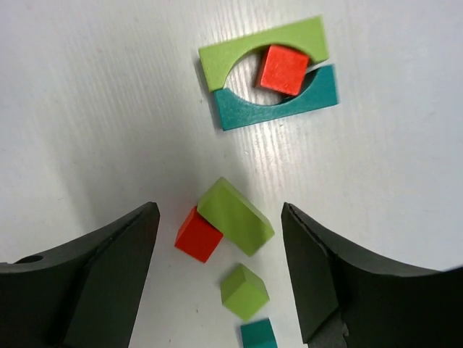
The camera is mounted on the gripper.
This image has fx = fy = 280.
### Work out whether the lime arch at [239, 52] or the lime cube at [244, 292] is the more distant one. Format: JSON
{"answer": "lime cube"}

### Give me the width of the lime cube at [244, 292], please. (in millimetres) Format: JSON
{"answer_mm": 34}

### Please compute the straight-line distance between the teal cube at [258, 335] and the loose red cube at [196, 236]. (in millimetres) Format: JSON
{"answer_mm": 100}

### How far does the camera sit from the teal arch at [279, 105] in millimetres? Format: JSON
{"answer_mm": 174}

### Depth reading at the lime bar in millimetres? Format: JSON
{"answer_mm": 186}

